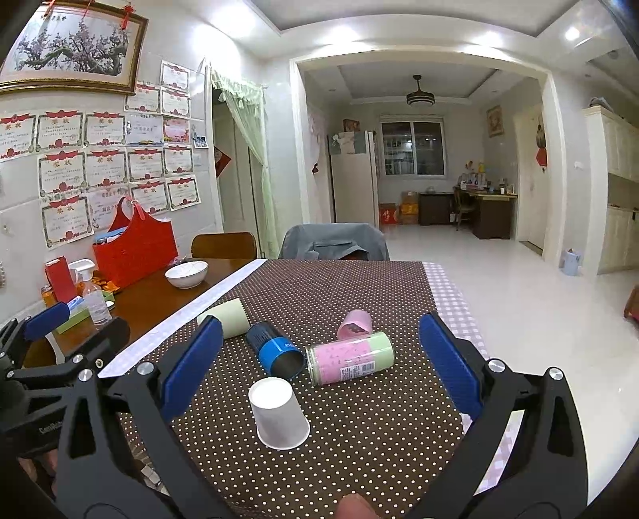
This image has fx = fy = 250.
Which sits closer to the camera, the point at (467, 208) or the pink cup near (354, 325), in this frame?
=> The pink cup near (354, 325)
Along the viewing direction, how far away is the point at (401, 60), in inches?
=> 81.3 inches
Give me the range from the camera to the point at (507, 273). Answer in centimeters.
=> 208.4 centimeters
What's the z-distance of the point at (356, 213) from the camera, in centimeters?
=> 400.8 centimeters
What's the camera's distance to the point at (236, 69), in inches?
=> 69.9 inches
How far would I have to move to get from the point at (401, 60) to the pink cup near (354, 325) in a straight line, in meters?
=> 2.893 meters
